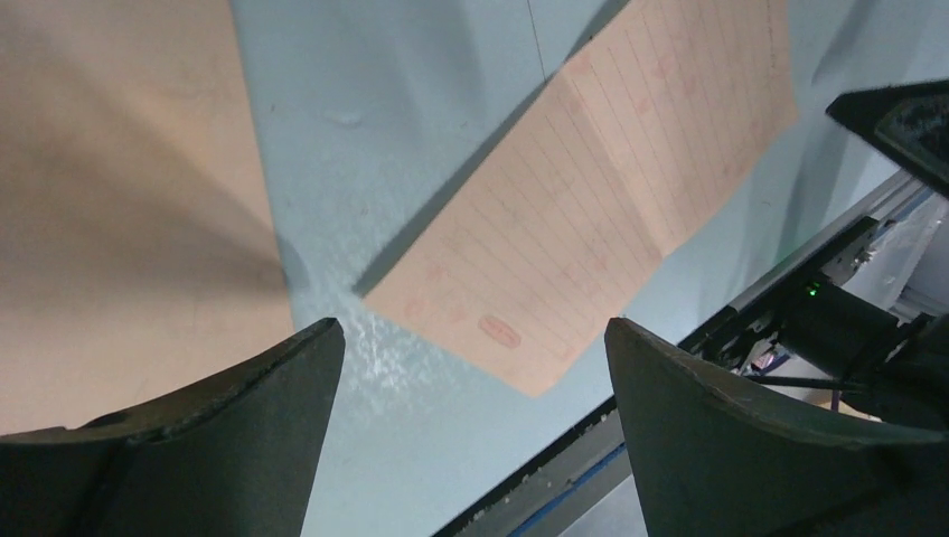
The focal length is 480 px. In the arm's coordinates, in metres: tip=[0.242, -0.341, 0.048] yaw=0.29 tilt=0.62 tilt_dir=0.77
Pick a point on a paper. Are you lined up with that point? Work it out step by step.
Paper: at (633, 145)
Where the gripper would land if lowered vertically: (419, 273)
Offset right in the image ~ 0.101 m
Offset up in the image ~ 0.028 m
Image right, in the arm's axes = (cos(yaw), sin(yaw)) = (cos(0.29), sin(0.29)) = (0.958, 0.286)
Image up, in the arm's axes = (-sin(yaw), cos(yaw)) = (-0.286, 0.958)
Move = offset right * image right + offset up * image up = 0.101 * (0.958, 0.286) + 0.028 * (-0.286, 0.958) = (0.089, 0.056) m
Goal = tip + move = (0.242, -0.341) + (0.089, 0.056) = (0.331, -0.285) m
Distance to move = sqrt(0.089**2 + 0.056**2) = 0.105 m
Lined up (within 0.02 m)? 0.105 >= 0.02, so no
